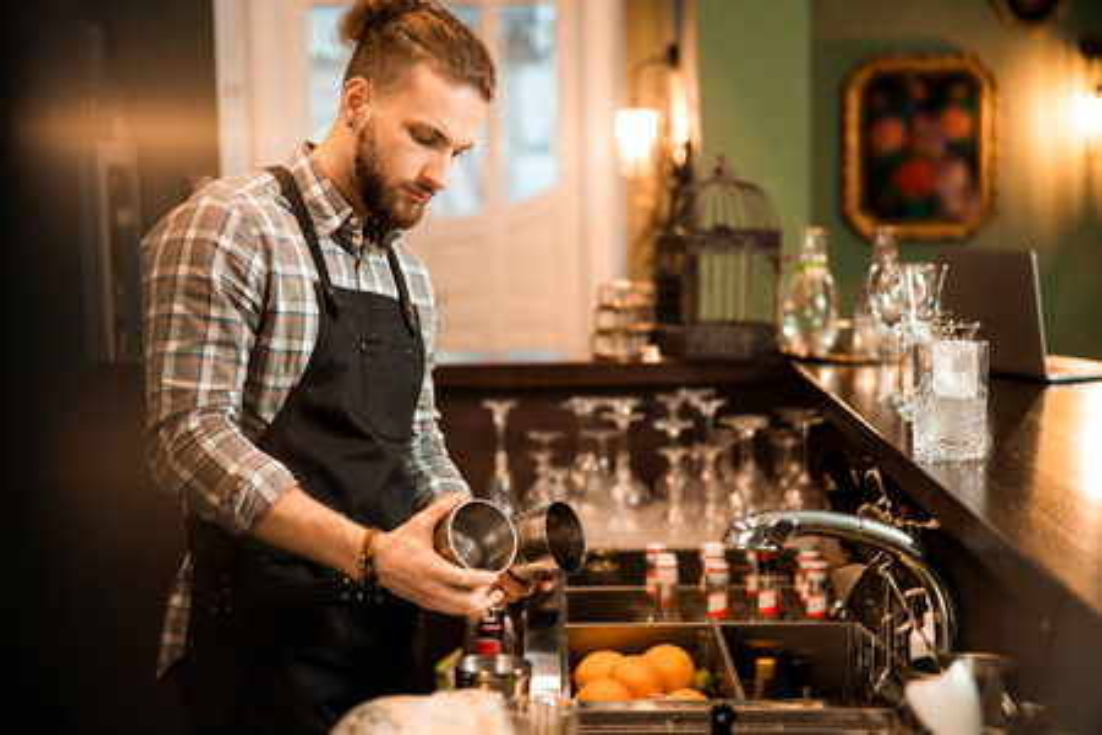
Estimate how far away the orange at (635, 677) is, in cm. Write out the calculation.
Edge pixels: (619, 660), (659, 694)
Actual size ~ 8.7 cm
Size in the image = sqrt((659 - 619)**2 + (694 - 660)**2) = 52 px
Focal length ~ 1240 px
Depth = focal length * actual size / size in the image = 1240 * 8.7 / 52 = 207.5 cm
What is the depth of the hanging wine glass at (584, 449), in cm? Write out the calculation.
Edge pixels: (581, 396), (581, 500)
Actual size ~ 26.7 cm
Size in the image = 500 - 396 = 104 px
Depth = focal length * actual size / size in the image = 1240 * 26.7 / 104 = 318.3 cm
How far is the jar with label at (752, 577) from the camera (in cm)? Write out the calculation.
Edge pixels: (752, 551), (751, 598)
Actual size ~ 9.1 cm
Size in the image = sqrt((752 - 751)**2 + (598 - 551)**2) = 47 px
Depth = focal length * actual size / size in the image = 1240 * 9.1 / 47 = 240.1 cm
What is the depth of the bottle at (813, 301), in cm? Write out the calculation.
Edge pixels: (809, 226), (809, 358)
Actual size ~ 38.7 cm
Size in the image = 358 - 226 = 132 px
Depth = focal length * actual size / size in the image = 1240 * 38.7 / 132 = 363.5 cm
